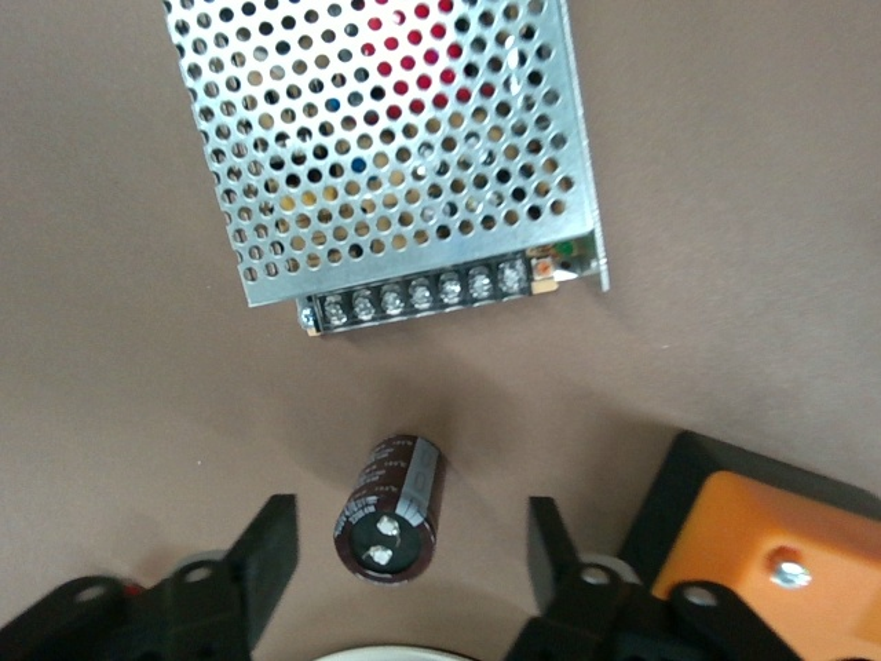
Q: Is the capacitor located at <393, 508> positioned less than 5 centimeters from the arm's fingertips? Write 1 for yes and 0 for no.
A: 1
